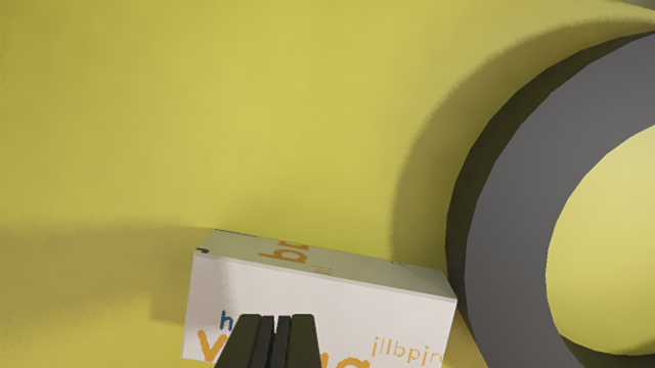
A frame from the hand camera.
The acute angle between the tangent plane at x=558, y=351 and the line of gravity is 90°.
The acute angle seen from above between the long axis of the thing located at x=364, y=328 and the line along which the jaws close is 10°.
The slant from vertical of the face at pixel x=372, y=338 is 90°.
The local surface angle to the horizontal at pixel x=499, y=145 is 89°.
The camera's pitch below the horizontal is 79°.
